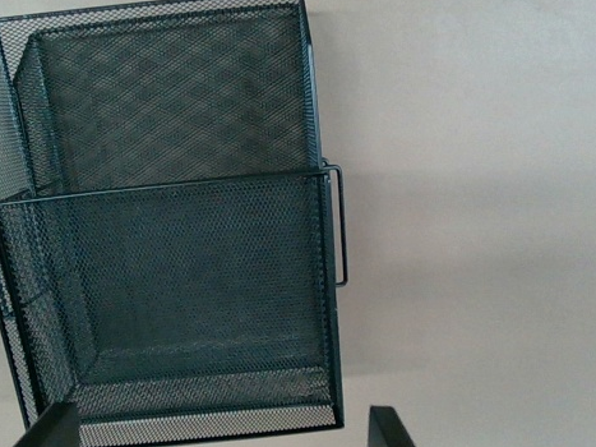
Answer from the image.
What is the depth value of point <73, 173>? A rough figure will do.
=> ~47 cm
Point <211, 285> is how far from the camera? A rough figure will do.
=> ~50 cm
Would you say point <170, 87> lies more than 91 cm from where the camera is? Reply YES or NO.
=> NO
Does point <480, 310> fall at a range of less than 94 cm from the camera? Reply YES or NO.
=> YES
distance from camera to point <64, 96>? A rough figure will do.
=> ~45 cm
